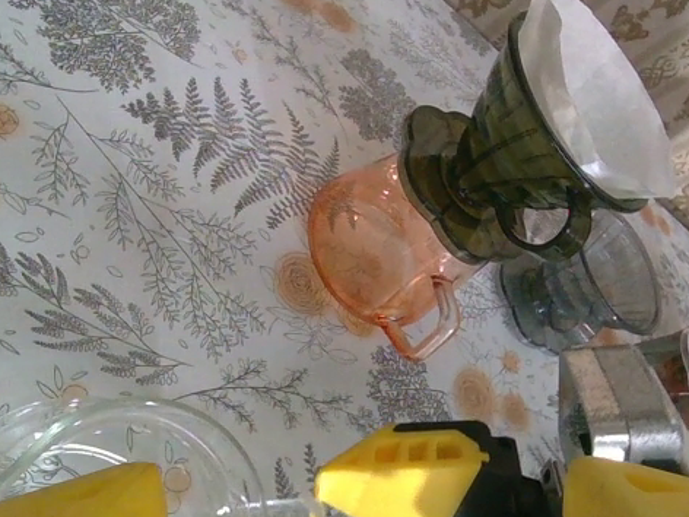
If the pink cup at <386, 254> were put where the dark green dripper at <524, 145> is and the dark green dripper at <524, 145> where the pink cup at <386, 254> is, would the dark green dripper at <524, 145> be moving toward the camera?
No

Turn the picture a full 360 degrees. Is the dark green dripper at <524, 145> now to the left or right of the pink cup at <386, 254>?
Right

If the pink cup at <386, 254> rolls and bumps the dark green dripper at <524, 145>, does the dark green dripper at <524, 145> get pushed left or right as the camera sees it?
Right

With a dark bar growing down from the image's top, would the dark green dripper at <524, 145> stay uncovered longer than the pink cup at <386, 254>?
No

